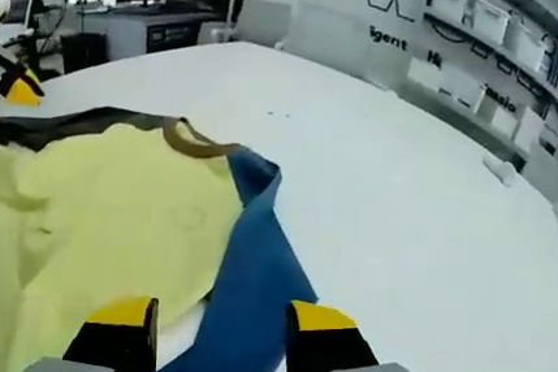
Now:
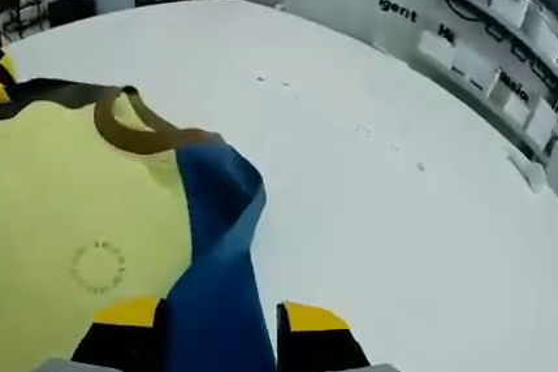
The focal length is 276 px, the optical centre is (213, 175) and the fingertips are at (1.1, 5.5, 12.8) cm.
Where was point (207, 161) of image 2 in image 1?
[248, 162]
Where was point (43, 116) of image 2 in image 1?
[124, 133]
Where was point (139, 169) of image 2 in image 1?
[202, 168]
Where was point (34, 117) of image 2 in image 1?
[117, 134]
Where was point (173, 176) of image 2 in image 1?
[226, 171]
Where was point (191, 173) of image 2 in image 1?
[238, 170]
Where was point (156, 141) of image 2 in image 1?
[211, 150]
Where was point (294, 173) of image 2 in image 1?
[303, 179]
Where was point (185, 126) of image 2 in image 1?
[225, 143]
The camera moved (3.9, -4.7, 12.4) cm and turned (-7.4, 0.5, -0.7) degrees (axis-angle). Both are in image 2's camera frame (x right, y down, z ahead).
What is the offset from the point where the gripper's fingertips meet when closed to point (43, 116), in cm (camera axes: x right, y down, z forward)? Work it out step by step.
In image 1: (124, 133)
Lens distortion: too large to triangulate
Depth ≈ 23.2 cm
Right of the camera ≈ -16.9 cm
Down from the camera ≈ -5.9 cm
Offset = (right, down, depth) − fingertips = (-16.9, -5.9, 23.2) − (1.1, 5.5, 12.8) = (-18.0, -11.4, 10.4) cm
Between the fingers? no
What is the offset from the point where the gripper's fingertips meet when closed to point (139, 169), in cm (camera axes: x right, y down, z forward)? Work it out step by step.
In image 1: (202, 168)
Lens distortion: small
With the camera's turn undone = (202, 168) rotated by (7.4, -0.5, 0.7) degrees = (200, 132)
Parallax in x = 200 − 139 = 61 px
Pixels from centre = 200 − 213 = -13 px
Depth = (focal length × move right − pixels from centre × move ahead) / parallax = (276 × 3.9 − (-13) × 12.4) / 61 = (1076.4 − (-161.2)) / 61 = 1237.6 / 61 = 20.3 cm
Right of the camera = (x − centre x) × depth / focal length = (139 − 213) × 20.3 / 276 = -5.4 cm
Down from the camera = (y − centre y) × depth / focal length = (169 − 175) × 20.3 / 276 = -0.4 cm
Offset = (right, down, depth) − fingertips = (-5.4, -0.4, 20.3) − (1.1, 5.5, 12.8) = (-6.5, -5.9, 7.5) cm
Between the fingers? no
